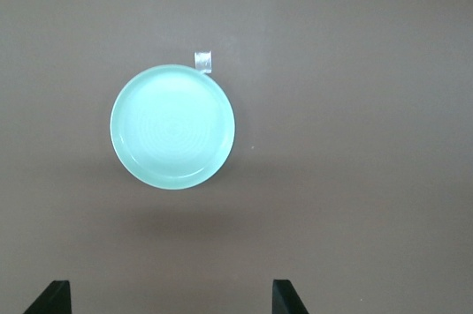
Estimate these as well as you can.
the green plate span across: 185 mm
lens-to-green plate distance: 524 mm
